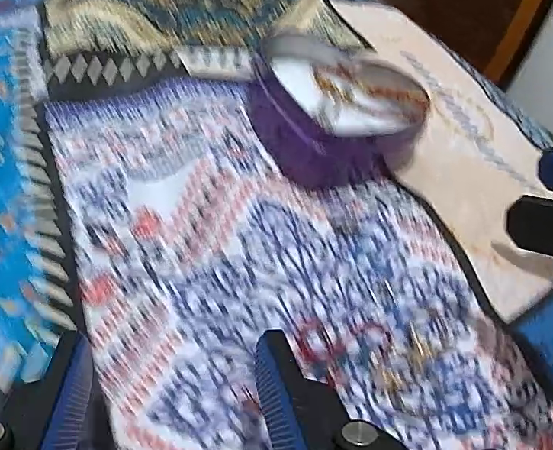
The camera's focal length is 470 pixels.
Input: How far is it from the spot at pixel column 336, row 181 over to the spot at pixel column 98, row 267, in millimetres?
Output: approx. 116 millimetres
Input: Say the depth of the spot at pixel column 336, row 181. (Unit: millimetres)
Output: approx. 222 millimetres
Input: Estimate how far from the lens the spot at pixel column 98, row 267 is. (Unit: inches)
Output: approx. 7 inches
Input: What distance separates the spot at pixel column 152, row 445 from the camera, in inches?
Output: approx. 6 inches
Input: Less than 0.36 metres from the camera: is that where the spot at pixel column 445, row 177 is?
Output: yes
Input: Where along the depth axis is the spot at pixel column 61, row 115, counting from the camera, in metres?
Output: approx. 0.22 metres
